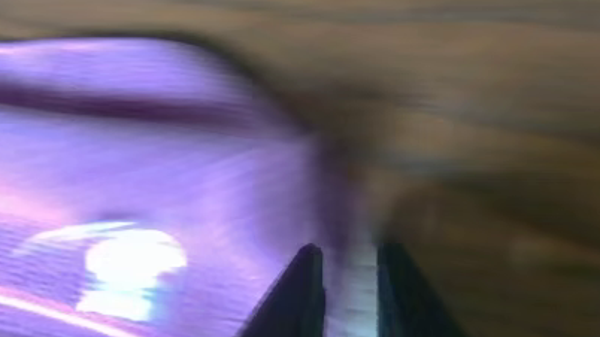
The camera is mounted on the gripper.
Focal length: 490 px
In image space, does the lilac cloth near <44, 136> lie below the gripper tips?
no

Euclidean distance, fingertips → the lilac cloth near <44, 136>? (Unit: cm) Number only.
11.7

